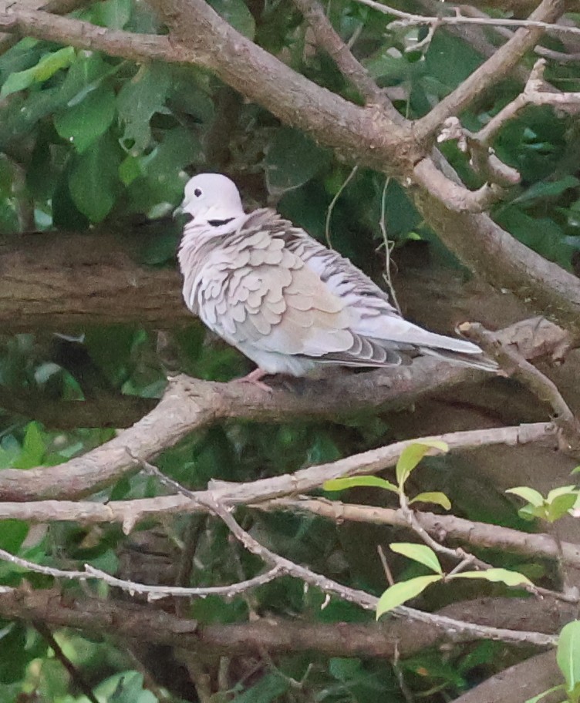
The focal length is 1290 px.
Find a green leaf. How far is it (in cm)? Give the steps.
Position in the image: (142, 104)
Edge pixels: (131, 153), (155, 63)
Size in the image = √((155 − 131)² + (153 − 63)²) = 93 px
True size ≈ 8.6 cm
Distance from the camera = focal length × true size ÷ size in the image = 1290 × 8.6 ÷ 93 = 119.3 cm
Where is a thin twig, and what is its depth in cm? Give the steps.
Position in the image: (348, 591)
Edge pixels: (147, 468), (551, 644)
Size in the image = √((551 − 147)² + (644 − 468)²) = 441 px
True size ≈ 31.6 cm
Distance from the camera = focal length × true size ÷ size in the image = 1290 × 31.6 ÷ 441 = 92.4 cm
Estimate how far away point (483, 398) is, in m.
1.458
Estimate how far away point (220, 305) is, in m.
1.325
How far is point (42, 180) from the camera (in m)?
1.402
